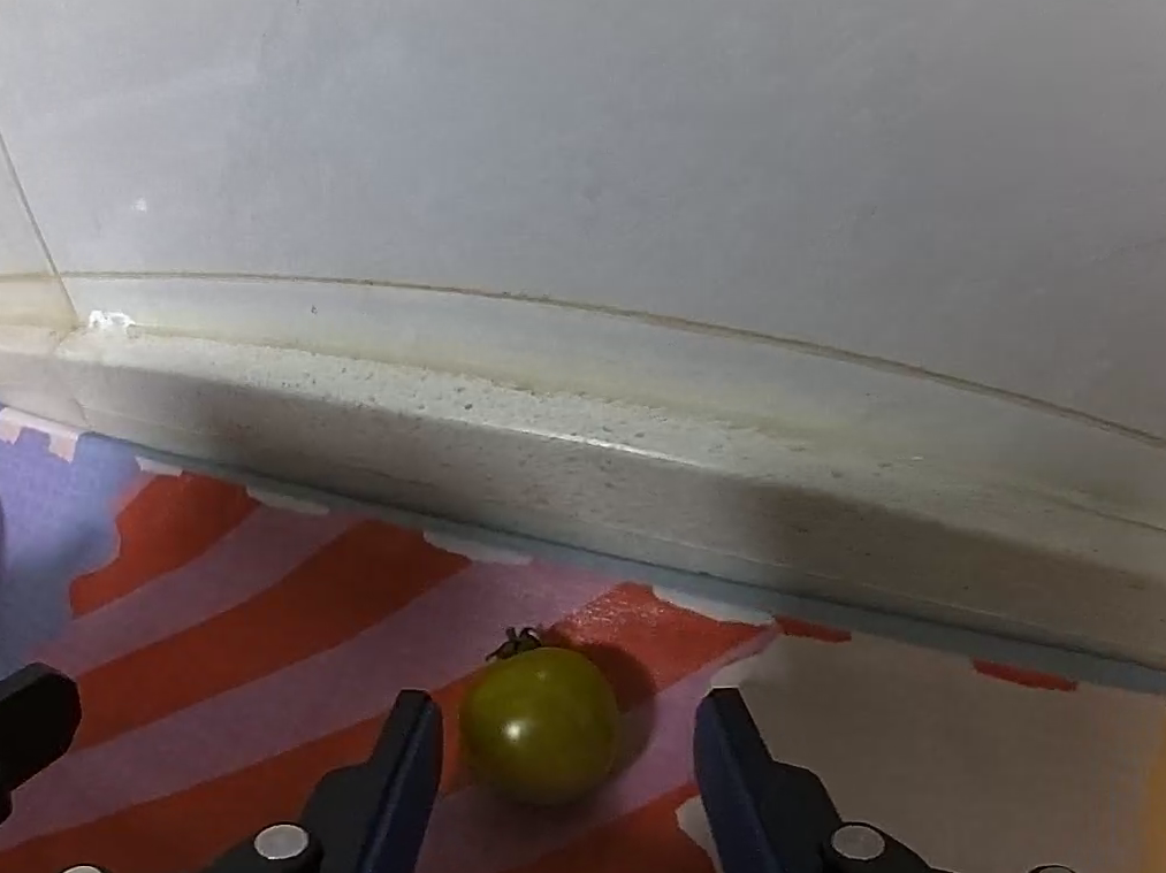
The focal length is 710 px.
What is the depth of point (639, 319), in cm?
12.1
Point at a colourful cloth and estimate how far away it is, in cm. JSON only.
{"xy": [351, 600], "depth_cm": 15.1}
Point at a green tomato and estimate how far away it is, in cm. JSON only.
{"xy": [543, 721], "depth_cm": 11.5}
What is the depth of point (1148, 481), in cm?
10.0
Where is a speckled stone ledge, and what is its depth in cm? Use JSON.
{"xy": [558, 428], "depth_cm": 13.0}
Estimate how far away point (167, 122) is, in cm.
11.5
